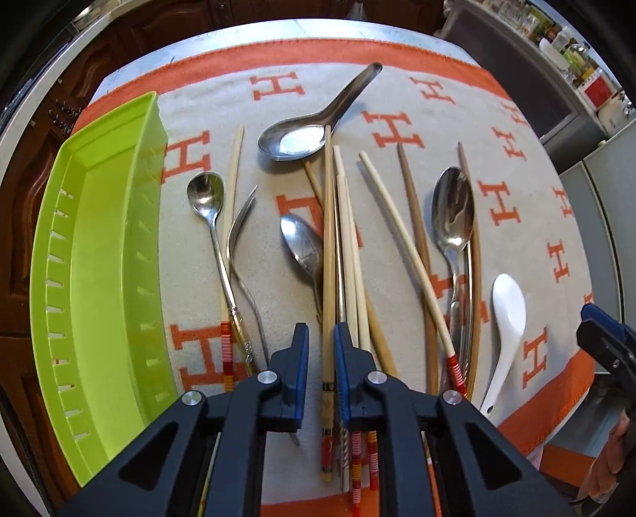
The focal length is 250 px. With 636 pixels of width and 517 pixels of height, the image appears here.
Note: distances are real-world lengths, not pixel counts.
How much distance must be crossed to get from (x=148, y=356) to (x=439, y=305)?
0.184 m

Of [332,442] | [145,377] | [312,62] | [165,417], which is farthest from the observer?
[312,62]

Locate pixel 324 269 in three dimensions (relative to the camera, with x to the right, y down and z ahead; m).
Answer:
(0.004, 0.000, 0.140)

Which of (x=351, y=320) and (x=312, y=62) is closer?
(x=351, y=320)

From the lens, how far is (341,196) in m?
0.153

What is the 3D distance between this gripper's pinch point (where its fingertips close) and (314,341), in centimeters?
1.4

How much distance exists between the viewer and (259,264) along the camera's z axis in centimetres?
14.8

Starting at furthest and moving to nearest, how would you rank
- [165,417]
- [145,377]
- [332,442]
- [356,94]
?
1. [356,94]
2. [332,442]
3. [145,377]
4. [165,417]

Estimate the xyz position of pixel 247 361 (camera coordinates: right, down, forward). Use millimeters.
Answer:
(-41, 54, 132)

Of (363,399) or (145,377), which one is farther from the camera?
(145,377)

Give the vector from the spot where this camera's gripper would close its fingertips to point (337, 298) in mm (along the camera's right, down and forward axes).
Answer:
(12, -18, 9)

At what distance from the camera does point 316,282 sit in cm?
14.3

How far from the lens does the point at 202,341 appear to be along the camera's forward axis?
0.444 feet

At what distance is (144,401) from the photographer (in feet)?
0.280

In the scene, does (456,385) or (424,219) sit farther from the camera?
(424,219)

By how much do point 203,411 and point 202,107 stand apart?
0.759 ft

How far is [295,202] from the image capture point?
0.157 m

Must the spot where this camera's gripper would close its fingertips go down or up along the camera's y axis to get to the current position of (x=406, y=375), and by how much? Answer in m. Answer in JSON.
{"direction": "down", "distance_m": 0.034}

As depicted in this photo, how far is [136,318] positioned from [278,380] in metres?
0.087

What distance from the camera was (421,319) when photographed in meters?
0.148

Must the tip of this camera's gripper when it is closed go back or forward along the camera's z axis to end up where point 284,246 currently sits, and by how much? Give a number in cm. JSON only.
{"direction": "forward", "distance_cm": 2.0}

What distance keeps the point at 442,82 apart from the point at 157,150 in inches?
12.68

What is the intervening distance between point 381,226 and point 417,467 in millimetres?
143

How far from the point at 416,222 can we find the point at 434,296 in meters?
0.052

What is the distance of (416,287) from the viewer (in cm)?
15.2

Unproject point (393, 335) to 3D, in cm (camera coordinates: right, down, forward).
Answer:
(4.8, 4.1, 14.5)

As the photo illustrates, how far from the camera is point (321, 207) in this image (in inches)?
6.15
